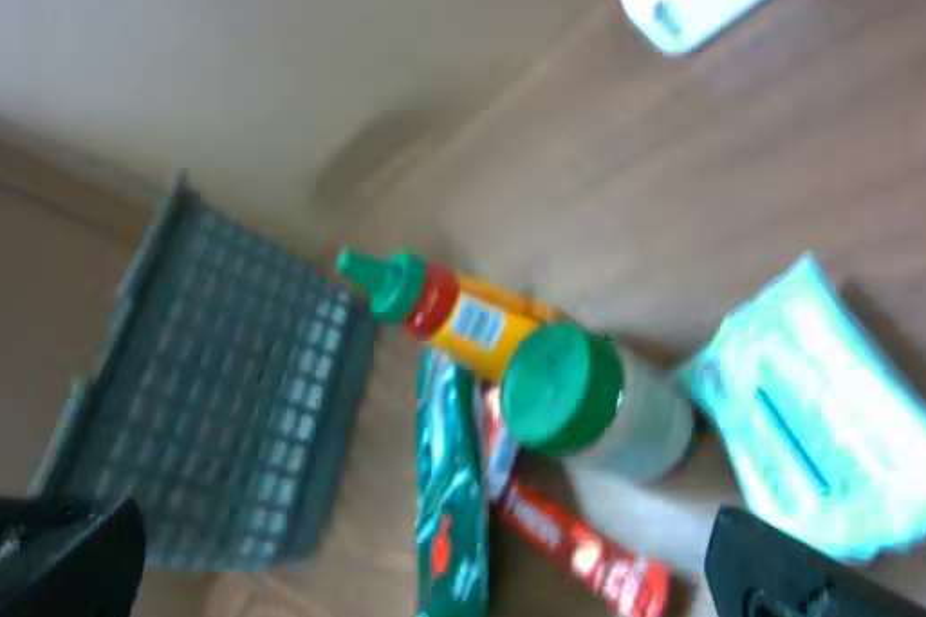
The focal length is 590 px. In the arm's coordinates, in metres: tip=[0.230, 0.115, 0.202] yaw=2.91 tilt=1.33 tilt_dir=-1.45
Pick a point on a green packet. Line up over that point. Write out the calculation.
Green packet: at (450, 469)
Where the gripper would land: below the picture
Offset right in the picture: about -0.211 m
Offset up in the picture: about 0.147 m
Picture right, in the arm's axes = (cos(yaw), sin(yaw)) = (cos(2.91), sin(2.91)) = (-0.973, 0.230)
Picture up, in the arm's axes = (-sin(yaw), cos(yaw)) = (-0.230, -0.973)
Move = offset right * picture right + offset up * picture up = -0.211 * (-0.973, 0.230) + 0.147 * (-0.230, -0.973) = (0.171, -0.192) m
Target = tip + move = (0.230, 0.115) + (0.171, -0.192) = (0.401, -0.077) m
Length of the move = sqrt(0.171^2 + (-0.192)^2) = 0.257 m
Lined up to begin with (within 0.02 m)? 0.257 >= 0.02, so no
